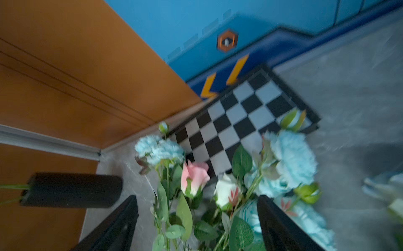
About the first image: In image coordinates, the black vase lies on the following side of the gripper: left.
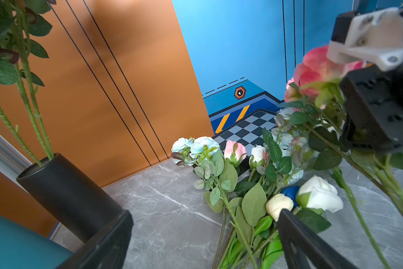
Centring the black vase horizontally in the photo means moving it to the right.
